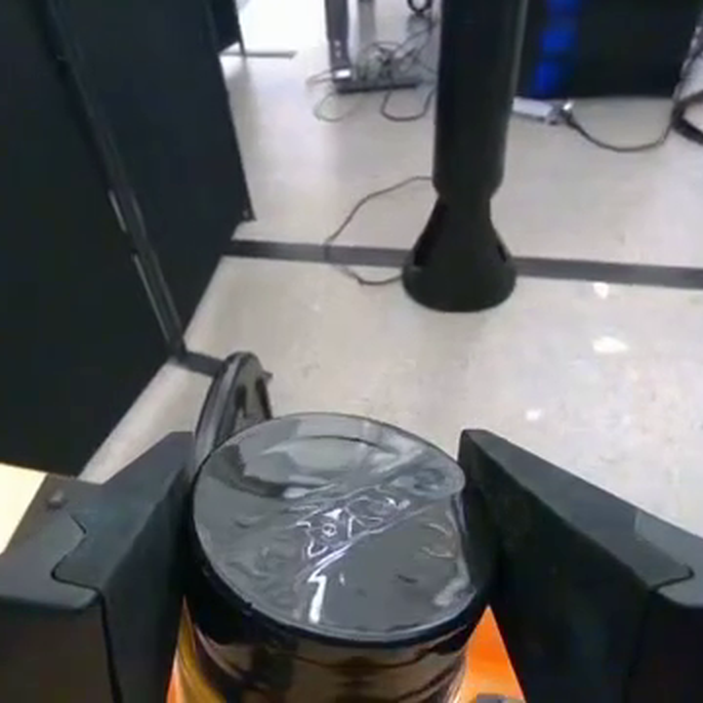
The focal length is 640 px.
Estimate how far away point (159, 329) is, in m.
1.34
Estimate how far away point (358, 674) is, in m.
0.08
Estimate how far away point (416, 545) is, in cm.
8.5
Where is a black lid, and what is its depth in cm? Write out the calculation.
Location: (327, 528)
Edge pixels: (194, 529), (467, 529)
Apparent size = 467 − 194 = 273 px
Real size ≈ 3.8 cm
Distance from the camera = focal length × real size ÷ apparent size = 640 × 3.8 ÷ 273 = 8.9 cm
